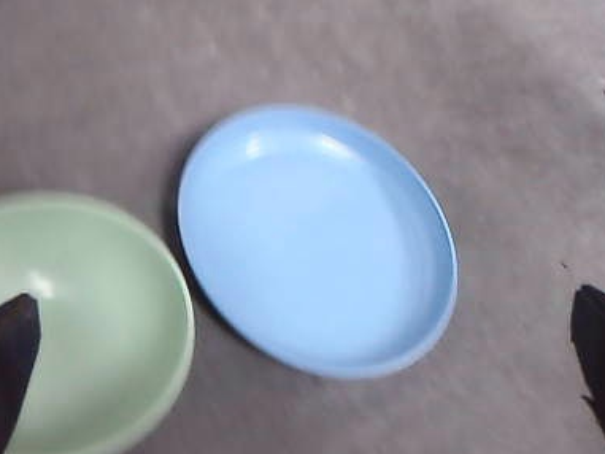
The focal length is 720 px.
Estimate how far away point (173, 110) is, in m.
0.517
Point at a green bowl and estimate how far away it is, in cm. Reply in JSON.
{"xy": [104, 280], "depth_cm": 40.2}
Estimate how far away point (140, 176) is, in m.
0.472
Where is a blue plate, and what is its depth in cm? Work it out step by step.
Position in the image: (316, 235)
Opposite edges: (208, 132), (426, 350)
Span in pixels = sqrt((426 - 208)^2 + (350 - 132)^2) = 308 px
True span: about 20.0 cm
Distance = focal length * true span / span in pixels = 720 * 20.0 / 308 = 46.8 cm
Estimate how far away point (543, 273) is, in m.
0.568
